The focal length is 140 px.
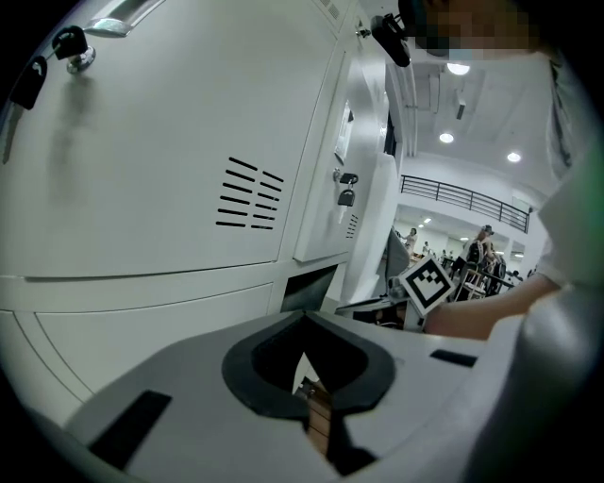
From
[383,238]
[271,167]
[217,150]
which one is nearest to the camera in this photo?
[217,150]

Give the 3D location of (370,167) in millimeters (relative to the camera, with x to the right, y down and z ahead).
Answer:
(194, -208, 356)

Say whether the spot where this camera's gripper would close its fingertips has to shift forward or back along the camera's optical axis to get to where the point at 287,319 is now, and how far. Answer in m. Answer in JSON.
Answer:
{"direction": "back", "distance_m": 0.020}

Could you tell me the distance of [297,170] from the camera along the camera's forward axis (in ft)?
0.540

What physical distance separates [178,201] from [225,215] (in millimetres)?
40

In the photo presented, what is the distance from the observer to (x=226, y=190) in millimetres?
109

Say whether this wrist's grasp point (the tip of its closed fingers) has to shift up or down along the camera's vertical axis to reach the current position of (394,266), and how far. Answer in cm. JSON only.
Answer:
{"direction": "down", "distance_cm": 9.5}

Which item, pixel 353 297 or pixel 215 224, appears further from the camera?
pixel 353 297

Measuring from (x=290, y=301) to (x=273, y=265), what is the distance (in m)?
0.103

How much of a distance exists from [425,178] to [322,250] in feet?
23.675

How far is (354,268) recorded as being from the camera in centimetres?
44.5

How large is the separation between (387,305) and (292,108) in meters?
0.287

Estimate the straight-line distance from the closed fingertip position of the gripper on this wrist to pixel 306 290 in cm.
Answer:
18.2

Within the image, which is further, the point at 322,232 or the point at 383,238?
the point at 383,238

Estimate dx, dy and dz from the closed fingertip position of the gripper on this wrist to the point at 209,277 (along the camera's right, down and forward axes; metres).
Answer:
(-0.094, -0.018, 0.008)

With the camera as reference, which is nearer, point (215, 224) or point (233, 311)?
point (215, 224)

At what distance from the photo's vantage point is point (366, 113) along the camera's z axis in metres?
0.259

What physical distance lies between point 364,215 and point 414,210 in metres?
6.405

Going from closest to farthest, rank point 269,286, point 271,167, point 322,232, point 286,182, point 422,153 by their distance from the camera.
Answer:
1. point 271,167
2. point 286,182
3. point 269,286
4. point 322,232
5. point 422,153

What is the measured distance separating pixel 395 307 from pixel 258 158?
26.1 centimetres

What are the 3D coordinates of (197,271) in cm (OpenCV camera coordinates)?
(-9.2, 2.7, 10.8)

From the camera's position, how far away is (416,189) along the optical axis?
486.3 cm

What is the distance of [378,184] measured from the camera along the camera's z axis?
39.5cm

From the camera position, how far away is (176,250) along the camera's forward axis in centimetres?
8.9

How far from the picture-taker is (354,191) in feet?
0.974

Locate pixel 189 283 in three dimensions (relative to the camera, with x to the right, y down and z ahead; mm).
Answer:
(-99, 38, 103)

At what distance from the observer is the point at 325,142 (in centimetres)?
18.2
